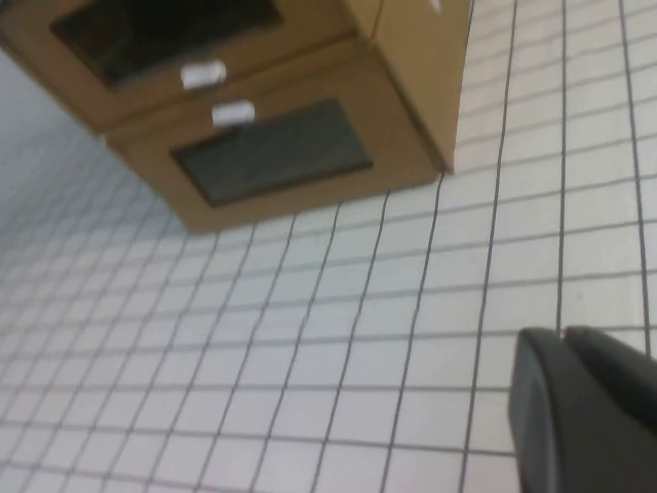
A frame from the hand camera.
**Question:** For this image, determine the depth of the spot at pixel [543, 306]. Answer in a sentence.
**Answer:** The z-distance from the camera to the spot at pixel [543, 306] is 39.3 centimeters.

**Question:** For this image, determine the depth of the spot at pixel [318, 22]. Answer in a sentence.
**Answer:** The z-distance from the camera to the spot at pixel [318, 22] is 42.3 centimeters.

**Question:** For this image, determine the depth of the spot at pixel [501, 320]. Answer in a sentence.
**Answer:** The z-distance from the camera to the spot at pixel [501, 320] is 40.2 centimeters.

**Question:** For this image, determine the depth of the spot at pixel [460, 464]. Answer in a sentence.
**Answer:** The z-distance from the camera to the spot at pixel [460, 464] is 35.7 centimeters.

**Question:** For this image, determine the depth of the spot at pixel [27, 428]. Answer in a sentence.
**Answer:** The z-distance from the camera to the spot at pixel [27, 428] is 60.7 centimeters.

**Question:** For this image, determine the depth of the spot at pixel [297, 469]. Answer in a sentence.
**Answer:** The z-distance from the camera to the spot at pixel [297, 469] is 41.1 centimeters.

